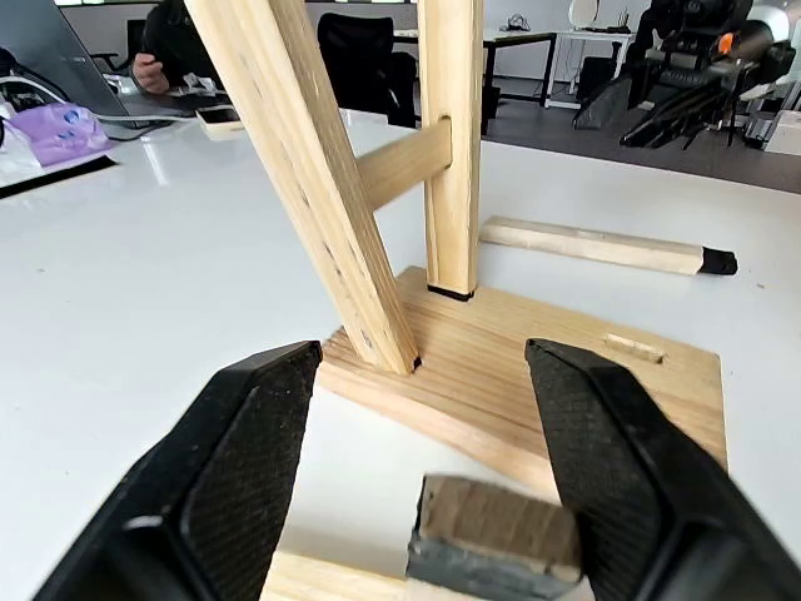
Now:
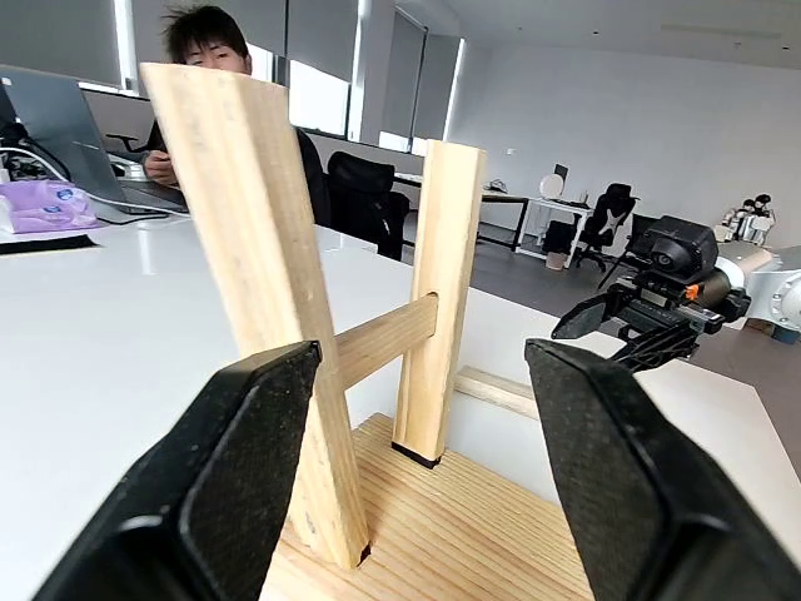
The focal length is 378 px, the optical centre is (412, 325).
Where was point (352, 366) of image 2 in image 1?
[374, 188]
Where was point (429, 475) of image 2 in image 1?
[465, 306]
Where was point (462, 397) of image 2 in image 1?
[492, 247]
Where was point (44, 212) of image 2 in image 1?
[59, 139]
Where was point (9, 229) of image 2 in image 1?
[35, 163]
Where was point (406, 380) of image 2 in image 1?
[430, 221]
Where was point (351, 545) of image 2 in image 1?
[403, 353]
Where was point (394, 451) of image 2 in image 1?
[431, 292]
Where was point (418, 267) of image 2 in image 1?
[426, 92]
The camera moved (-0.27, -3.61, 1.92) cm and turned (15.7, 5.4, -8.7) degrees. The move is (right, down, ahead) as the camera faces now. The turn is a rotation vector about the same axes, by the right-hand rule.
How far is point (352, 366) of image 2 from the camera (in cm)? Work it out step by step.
In image 1: (374, 188)
Lens distortion: small
Corrected for the turn = (374, 188) rotated by (-15.7, -5.4, 8.7) degrees = (353, 289)
Parallax in y = 289 - 366 = -77 px
Pixels from centre = 289 - 325 = -36 px
Depth = (focal length · move down - pixels from centre · move ahead) / parallax = (378 · (-3.61) - (-36) · 1.92) / (-77) = (-1364.58 - (-69.12)) / (-77) = -1295.46 / (-77) = 16.8 cm
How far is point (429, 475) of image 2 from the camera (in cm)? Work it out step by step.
In image 1: (465, 306)
Lens distortion: small
Corrected for the turn = (465, 306) rotated by (-15.7, -5.4, 8.7) degrees = (424, 416)
Parallax in y = 416 - 475 = -59 px
Pixels from centre = 416 - 325 = 91 px
Depth = (focal length · move down - pixels from centre · move ahead) / parallax = (378 · (-3.61) - 91 · 1.92) / (-59) = (-1364.58 - 174.72) / (-59) = -1539.3 / (-59) = 26.1 cm
